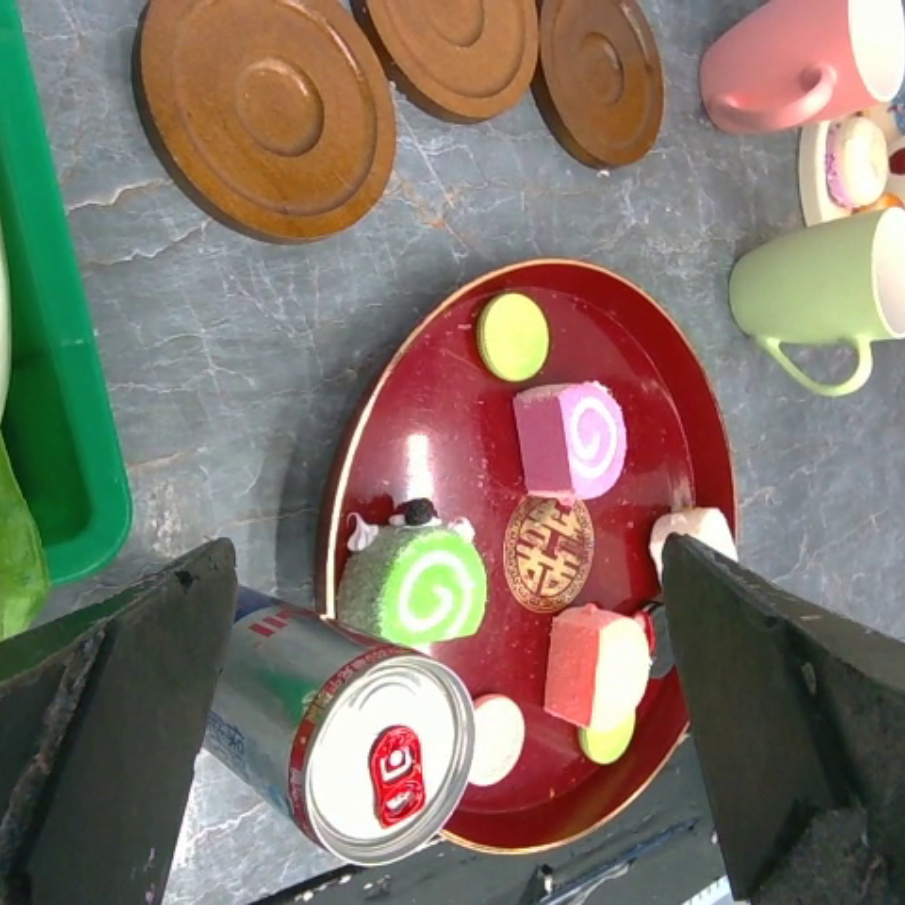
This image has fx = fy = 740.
Q1. Which direction on screen, down or up, brings the pink swirl roll to the green mug?
A1. up

Q2. Left or right: which way does the green mug travel to reach the pink swirl roll in this shot?
A2. left

Q3. If the gripper's fingertips can go 50 cm, is the red plate at (x=615, y=338) too far away to reach in a straight line? Reply YES or NO.
A3. NO

